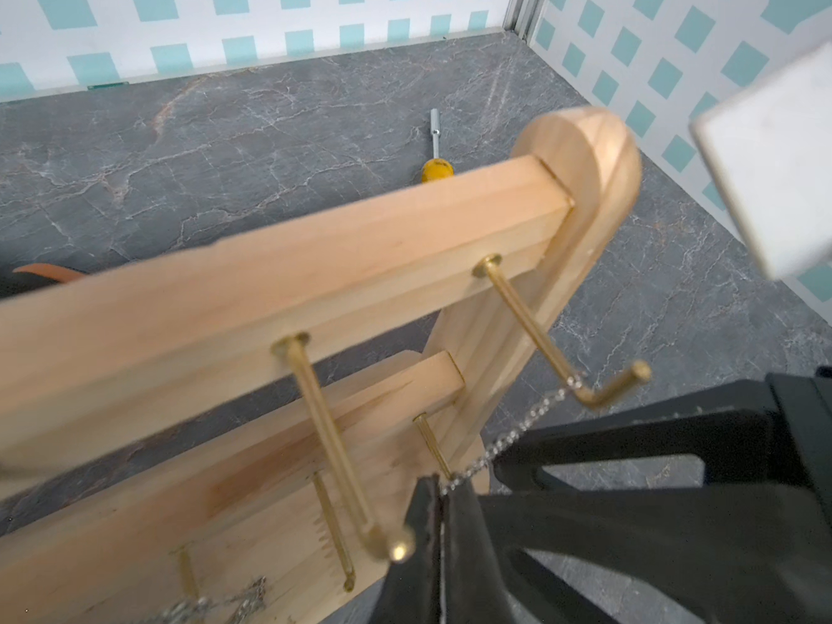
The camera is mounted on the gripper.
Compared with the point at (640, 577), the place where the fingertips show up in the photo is higher.
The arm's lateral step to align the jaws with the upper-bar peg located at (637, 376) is 3 centimeters to the right.
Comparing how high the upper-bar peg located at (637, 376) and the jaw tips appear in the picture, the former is higher.
